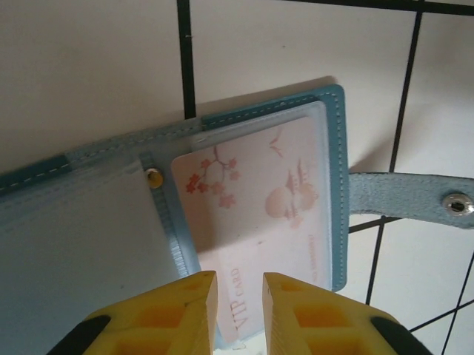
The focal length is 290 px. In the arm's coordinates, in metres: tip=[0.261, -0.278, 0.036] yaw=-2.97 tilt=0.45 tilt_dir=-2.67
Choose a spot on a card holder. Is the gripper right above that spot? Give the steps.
Card holder: at (337, 186)
Where the gripper would land: (218, 255)
Gap right in the picture ~ 0.057 m
Gap up in the picture ~ 0.019 m
Picture right, in the arm's axes = (cos(yaw), sin(yaw)) = (cos(-2.97), sin(-2.97)) = (-0.985, -0.171)
Picture up, in the arm's axes = (-sin(yaw), cos(yaw)) = (0.171, -0.985)
Move = gap right * picture right + gap up * picture up = 0.057 * (-0.985, -0.171) + 0.019 * (0.171, -0.985) = (-0.053, -0.028) m
Goal = tip + move = (0.261, -0.278) + (-0.053, -0.028) = (0.208, -0.306) m
Distance to move = sqrt((-0.053)**2 + (-0.028)**2) = 0.060 m
Lined up (within 0.02 m)? 0.060 >= 0.02, so no
